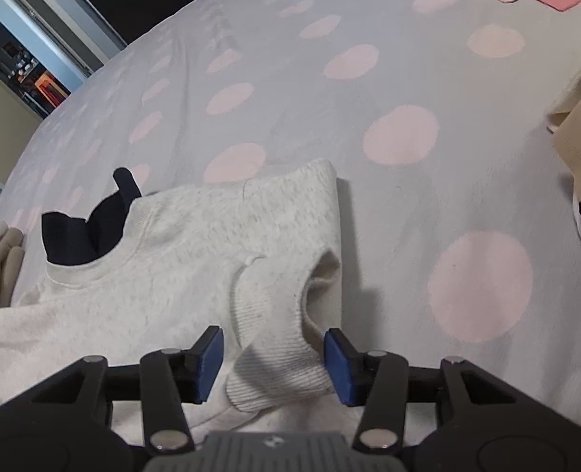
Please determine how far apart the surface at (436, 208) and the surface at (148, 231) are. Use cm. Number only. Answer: 24
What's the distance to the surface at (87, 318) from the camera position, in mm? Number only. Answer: 268
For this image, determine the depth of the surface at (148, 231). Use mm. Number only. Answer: 312
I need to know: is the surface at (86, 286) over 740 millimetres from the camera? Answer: no
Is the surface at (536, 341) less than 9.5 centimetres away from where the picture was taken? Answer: no
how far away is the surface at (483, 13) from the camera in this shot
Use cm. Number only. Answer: 32
